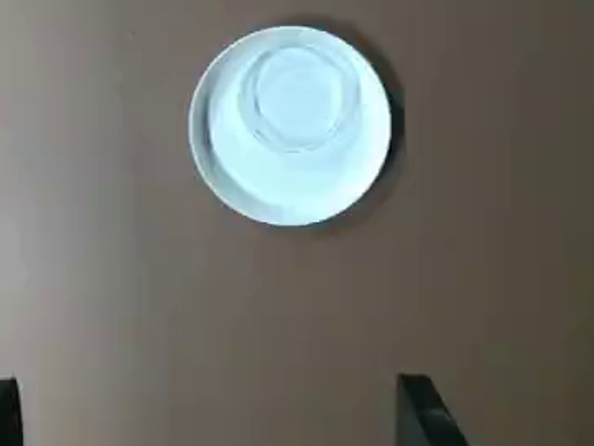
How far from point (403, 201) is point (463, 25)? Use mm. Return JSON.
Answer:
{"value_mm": 174}
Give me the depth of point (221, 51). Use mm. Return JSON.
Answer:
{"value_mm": 581}
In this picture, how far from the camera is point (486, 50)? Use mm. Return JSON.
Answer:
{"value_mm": 593}
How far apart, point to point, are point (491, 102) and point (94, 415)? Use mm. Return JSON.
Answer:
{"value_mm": 505}
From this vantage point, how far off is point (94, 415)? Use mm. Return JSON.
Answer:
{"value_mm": 666}
